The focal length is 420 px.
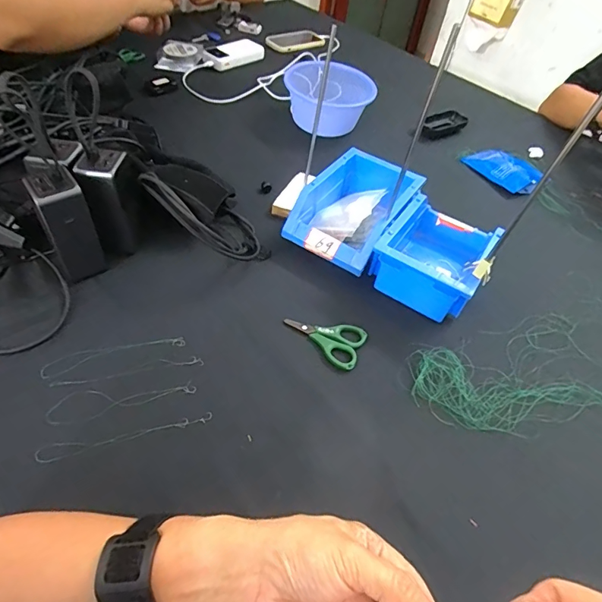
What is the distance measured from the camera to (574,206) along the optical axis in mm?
747

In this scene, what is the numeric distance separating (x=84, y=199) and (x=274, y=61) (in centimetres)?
76.1

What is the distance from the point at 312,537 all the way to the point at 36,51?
2.385 ft

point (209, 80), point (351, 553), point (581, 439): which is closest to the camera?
point (351, 553)

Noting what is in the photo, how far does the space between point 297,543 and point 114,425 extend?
0.794 feet

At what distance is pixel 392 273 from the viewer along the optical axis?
527mm

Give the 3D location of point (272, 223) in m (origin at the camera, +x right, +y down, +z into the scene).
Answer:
(-0.043, -0.119, 0.640)

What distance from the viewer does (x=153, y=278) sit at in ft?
1.740

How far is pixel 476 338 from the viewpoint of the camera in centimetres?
52.8

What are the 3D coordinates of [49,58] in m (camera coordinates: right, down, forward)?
(-0.390, -0.376, 0.634)

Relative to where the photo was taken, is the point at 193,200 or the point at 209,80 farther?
the point at 209,80

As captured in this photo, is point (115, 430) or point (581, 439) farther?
point (581, 439)

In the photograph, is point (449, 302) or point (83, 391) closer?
point (83, 391)

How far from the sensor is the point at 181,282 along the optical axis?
0.533 m

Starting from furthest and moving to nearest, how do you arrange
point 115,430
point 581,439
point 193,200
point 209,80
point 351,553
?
1. point 209,80
2. point 193,200
3. point 581,439
4. point 115,430
5. point 351,553

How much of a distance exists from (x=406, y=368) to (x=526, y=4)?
1784 mm

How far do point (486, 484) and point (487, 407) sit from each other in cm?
7.9

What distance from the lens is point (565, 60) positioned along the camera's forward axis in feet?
5.266

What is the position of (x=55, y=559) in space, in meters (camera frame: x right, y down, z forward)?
(-0.157, 0.164, 0.269)

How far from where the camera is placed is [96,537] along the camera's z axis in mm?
282

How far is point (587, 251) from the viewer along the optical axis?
0.663 metres

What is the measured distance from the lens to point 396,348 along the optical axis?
499 mm

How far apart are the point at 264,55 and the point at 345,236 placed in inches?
26.96
